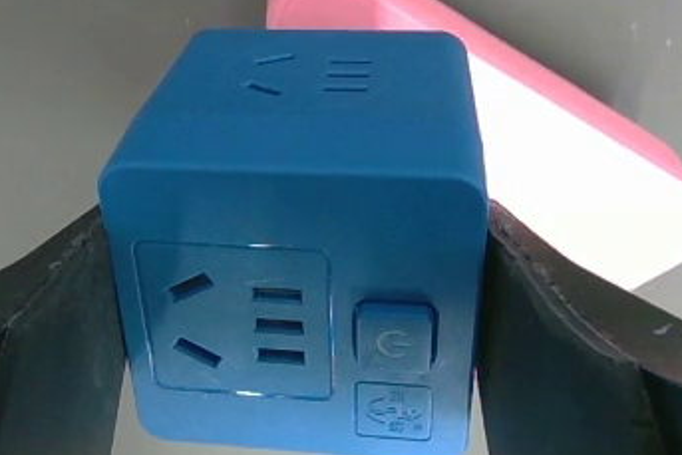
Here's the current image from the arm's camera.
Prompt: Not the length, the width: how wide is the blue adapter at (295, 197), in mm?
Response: 56mm

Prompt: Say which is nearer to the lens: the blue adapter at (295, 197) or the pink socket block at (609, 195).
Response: the blue adapter

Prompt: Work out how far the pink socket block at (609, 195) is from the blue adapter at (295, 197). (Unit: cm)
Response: 12.5cm

